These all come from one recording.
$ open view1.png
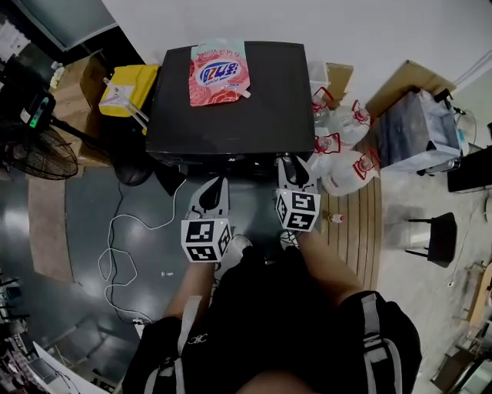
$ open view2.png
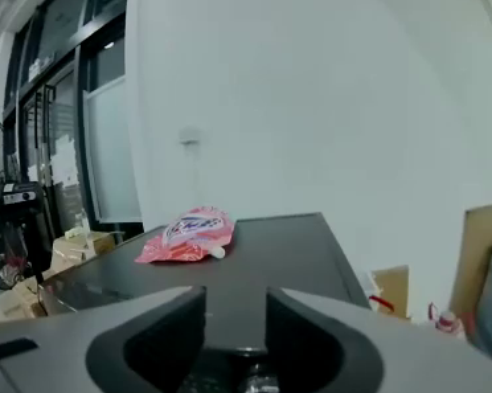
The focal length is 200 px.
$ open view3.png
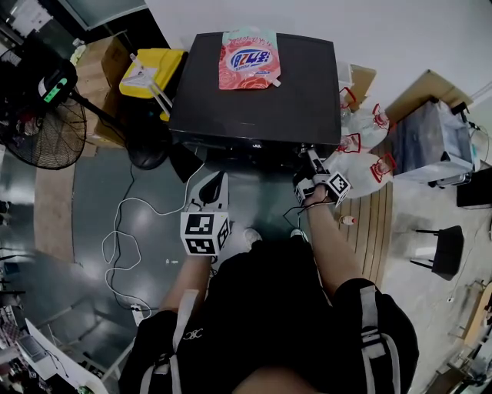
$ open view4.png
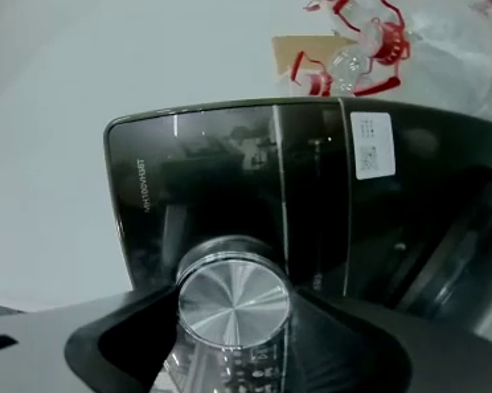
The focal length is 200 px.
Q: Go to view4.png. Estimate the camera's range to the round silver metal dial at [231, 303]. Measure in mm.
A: Estimated at 89 millimetres.
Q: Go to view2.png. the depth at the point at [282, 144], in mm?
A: Somewhere near 851 millimetres.
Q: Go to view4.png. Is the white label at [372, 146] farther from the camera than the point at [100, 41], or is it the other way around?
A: The point at [100, 41].
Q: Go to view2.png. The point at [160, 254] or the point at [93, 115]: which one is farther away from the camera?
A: I'd go with the point at [93, 115].
